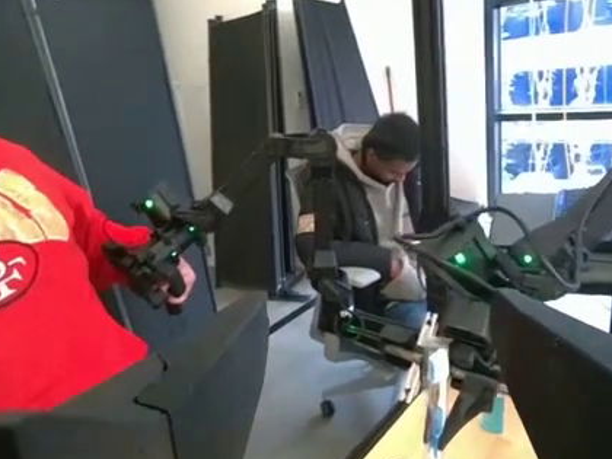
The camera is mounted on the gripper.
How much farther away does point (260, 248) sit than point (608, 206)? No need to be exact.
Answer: 266 cm.
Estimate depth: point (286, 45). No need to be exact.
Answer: 289 cm.
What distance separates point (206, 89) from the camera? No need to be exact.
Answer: 337 cm.
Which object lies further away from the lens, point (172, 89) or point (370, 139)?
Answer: Point (172, 89).
